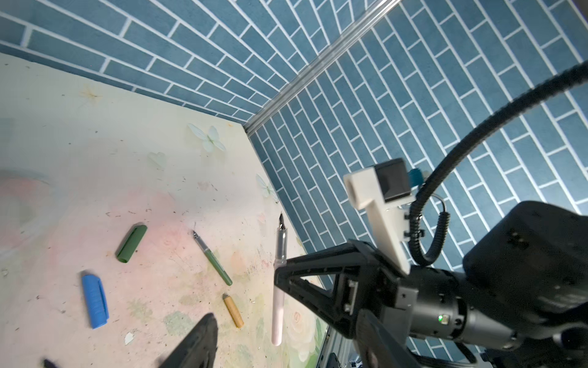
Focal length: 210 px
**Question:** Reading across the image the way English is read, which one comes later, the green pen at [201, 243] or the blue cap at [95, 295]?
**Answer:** The green pen.

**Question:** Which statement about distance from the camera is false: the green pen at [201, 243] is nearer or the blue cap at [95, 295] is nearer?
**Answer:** The green pen is nearer.

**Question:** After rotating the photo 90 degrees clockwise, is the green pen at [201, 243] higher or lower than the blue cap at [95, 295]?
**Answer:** Lower.

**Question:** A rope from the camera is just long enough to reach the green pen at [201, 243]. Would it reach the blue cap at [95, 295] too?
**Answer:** Yes.

